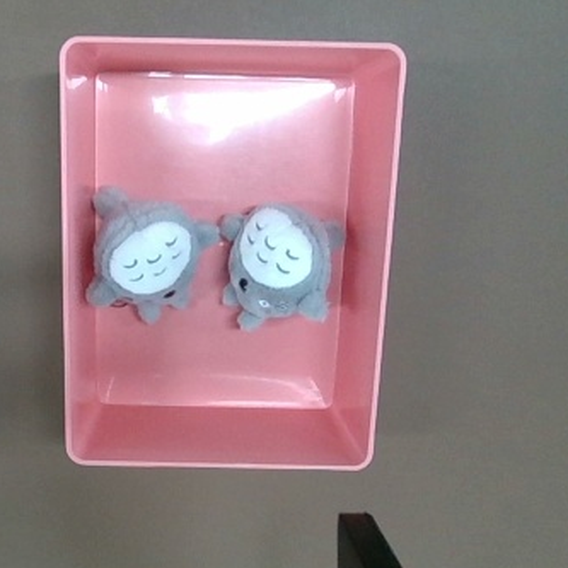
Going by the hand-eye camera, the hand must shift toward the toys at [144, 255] up.
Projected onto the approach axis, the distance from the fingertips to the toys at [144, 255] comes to 0.36 metres.
